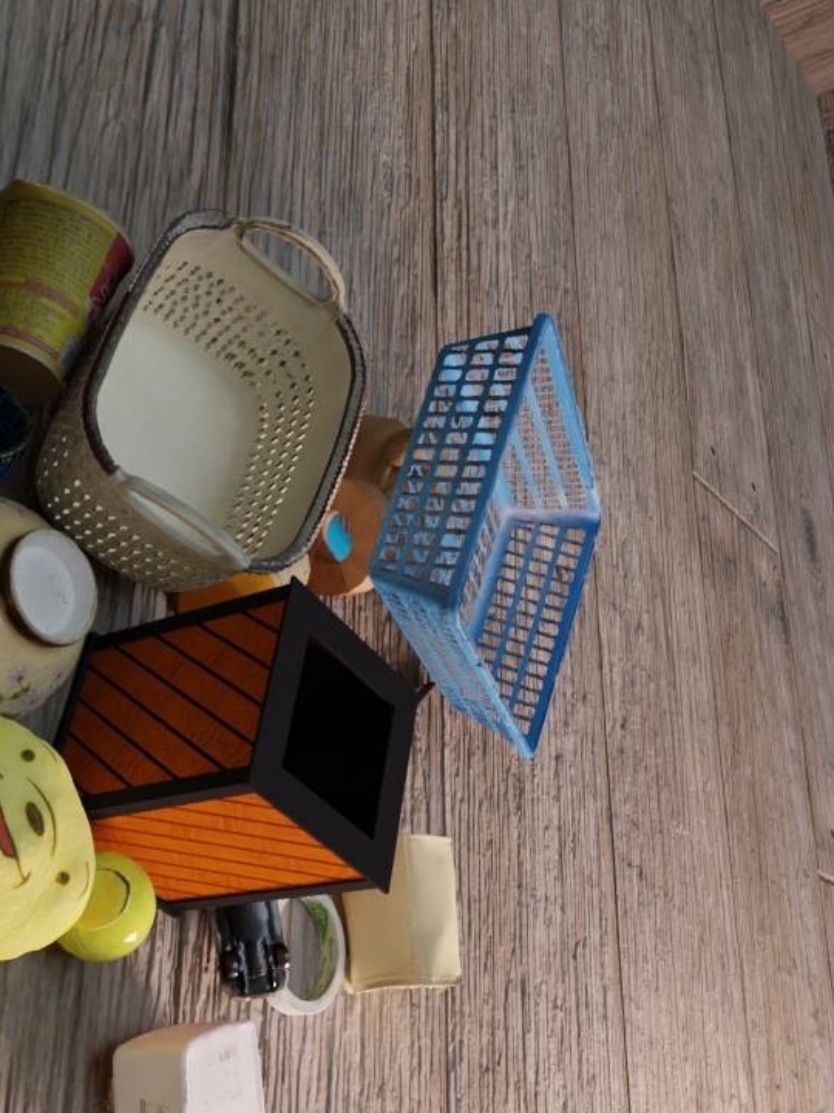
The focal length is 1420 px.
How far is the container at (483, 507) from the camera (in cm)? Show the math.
Edge pixels: (553, 320), (441, 692)
Real size ≈ 32.3 cm
Size in pixels = √((553 - 441)² + (692 - 320)²) = 388 px
Depth = focal length · real size / size in pixels = 1420 · 32.3 / 388 = 118.2 cm
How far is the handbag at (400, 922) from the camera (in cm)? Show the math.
Edge pixels: (406, 833), (404, 987)
Real size ≈ 11.9 cm
Size in pixels = √((406 - 404)² + (987 - 833)²) = 154 px
Depth = focal length · real size / size in pixels = 1420 · 11.9 / 154 = 109.7 cm
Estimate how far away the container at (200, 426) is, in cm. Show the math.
Edge pixels: (306, 233), (132, 581)
Real size ≈ 25.9 cm
Size in pixels = √((306 - 132)² + (581 - 233)²) = 389 px
Depth = focal length · real size / size in pixels = 1420 · 25.9 / 389 = 94.5 cm
